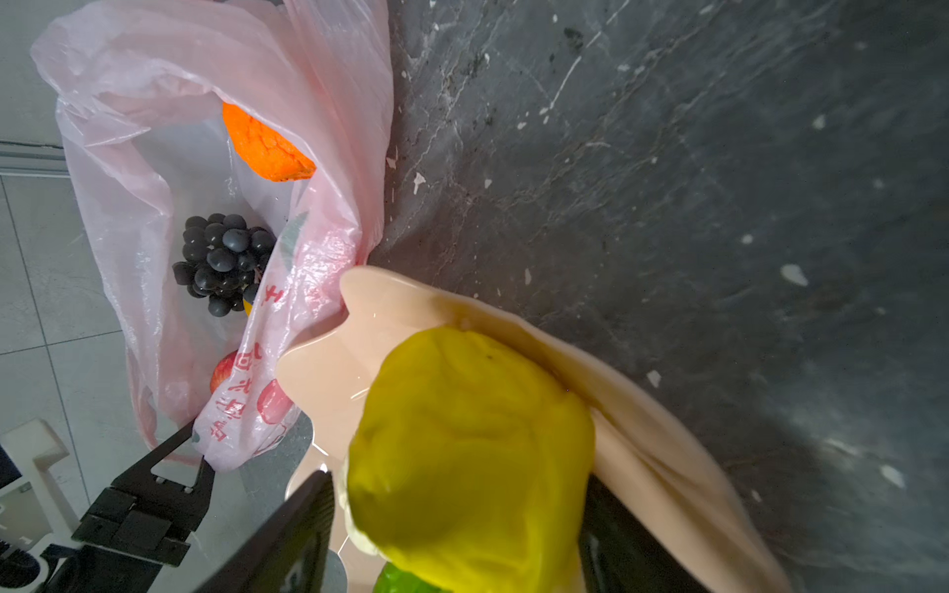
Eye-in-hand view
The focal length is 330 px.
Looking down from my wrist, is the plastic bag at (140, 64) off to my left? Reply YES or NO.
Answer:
YES.
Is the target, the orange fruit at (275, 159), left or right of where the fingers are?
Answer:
left
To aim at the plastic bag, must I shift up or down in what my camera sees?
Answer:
up
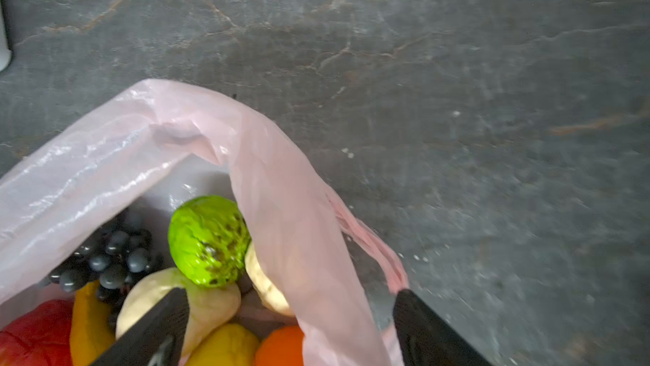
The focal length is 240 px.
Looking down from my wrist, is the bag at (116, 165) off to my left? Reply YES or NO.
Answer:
YES.
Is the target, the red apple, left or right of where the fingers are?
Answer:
left
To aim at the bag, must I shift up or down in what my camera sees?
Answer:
up
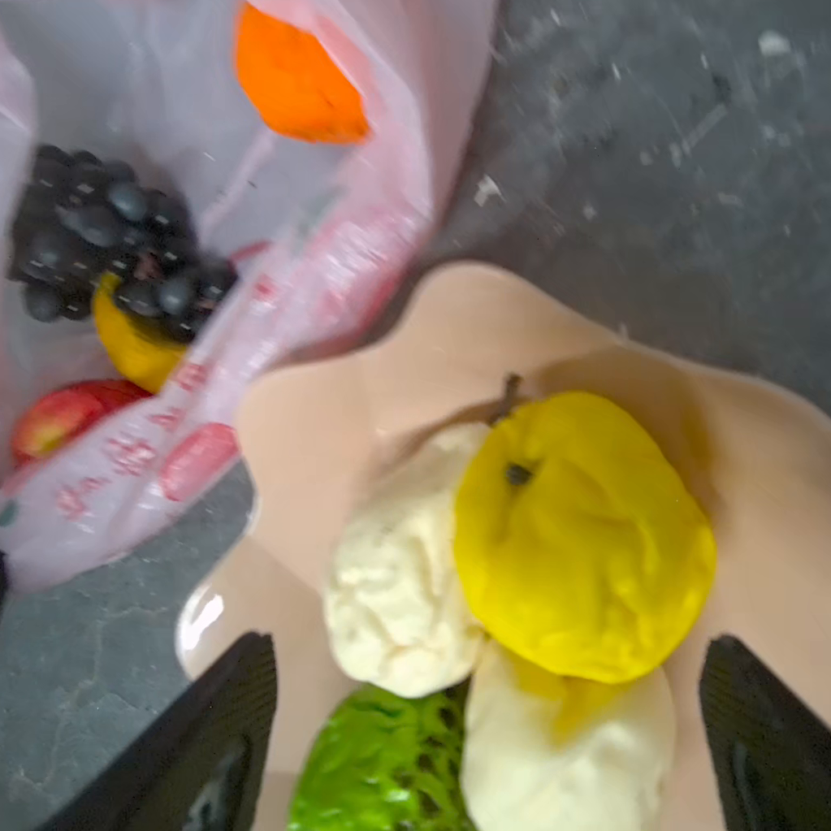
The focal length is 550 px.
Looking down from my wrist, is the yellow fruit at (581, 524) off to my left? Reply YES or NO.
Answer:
NO.
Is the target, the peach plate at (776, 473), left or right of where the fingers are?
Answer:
right
